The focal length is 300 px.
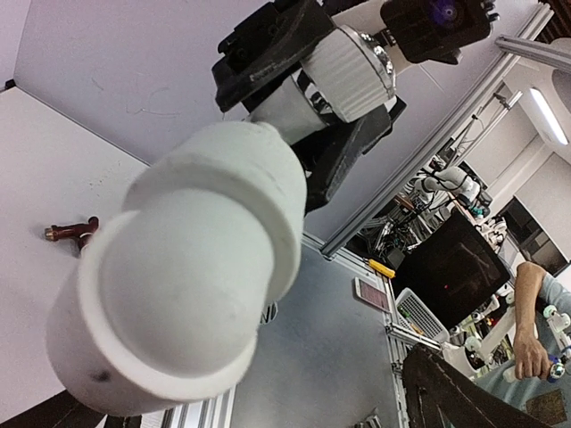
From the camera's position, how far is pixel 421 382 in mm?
79

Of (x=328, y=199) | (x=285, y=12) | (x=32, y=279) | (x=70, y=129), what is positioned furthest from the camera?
(x=70, y=129)

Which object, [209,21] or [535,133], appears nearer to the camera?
[209,21]

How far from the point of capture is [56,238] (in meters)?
0.416

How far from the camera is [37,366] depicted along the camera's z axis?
0.281 m

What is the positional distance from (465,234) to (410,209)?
3.376 feet

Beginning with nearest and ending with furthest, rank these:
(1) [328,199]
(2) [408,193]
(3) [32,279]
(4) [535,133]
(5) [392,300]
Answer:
(1) [328,199], (3) [32,279], (5) [392,300], (2) [408,193], (4) [535,133]

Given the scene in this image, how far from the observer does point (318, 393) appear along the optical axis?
0.507 m

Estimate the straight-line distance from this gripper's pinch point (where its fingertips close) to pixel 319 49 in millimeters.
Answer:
116

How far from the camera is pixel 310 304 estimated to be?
67.5 centimetres

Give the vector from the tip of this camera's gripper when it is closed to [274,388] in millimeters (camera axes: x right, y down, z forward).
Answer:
(-7, 263, 376)

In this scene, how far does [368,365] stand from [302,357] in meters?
0.195

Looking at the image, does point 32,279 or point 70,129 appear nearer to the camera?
point 32,279

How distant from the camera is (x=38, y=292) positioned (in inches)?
13.78

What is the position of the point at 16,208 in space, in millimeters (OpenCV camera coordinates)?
(-466, -1, 403)

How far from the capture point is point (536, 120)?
3231 millimetres

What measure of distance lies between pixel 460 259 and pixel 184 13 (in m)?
1.613

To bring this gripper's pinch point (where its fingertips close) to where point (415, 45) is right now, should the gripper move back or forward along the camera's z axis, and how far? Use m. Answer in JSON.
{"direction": "forward", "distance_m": 0.028}

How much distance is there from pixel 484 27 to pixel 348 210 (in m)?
0.693

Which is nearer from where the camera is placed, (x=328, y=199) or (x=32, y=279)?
(x=328, y=199)

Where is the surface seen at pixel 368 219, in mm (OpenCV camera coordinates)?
(231, 28, 756)

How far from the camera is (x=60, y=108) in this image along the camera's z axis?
63.1 centimetres

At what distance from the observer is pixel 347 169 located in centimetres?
11.4

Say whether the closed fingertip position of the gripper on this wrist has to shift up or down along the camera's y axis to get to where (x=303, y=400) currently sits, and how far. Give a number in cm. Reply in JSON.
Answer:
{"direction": "down", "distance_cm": 29.9}

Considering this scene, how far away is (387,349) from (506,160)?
4.767 m

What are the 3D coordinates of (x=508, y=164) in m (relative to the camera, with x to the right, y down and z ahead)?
(3.741, -0.715, 3.907)

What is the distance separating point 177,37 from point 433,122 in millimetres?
597
